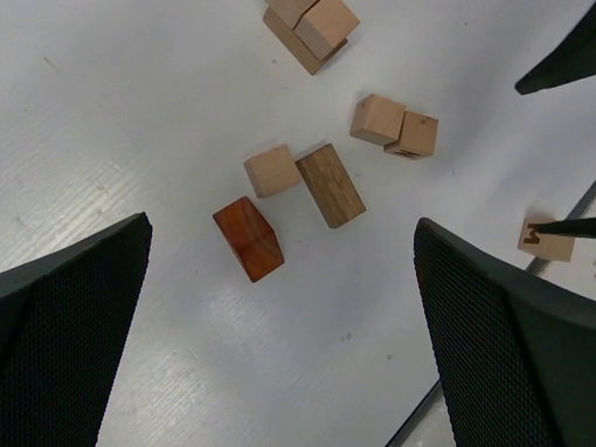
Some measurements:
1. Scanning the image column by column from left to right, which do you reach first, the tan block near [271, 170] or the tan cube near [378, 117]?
the tan block
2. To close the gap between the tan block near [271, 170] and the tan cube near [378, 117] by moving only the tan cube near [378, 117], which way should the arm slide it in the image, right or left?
left
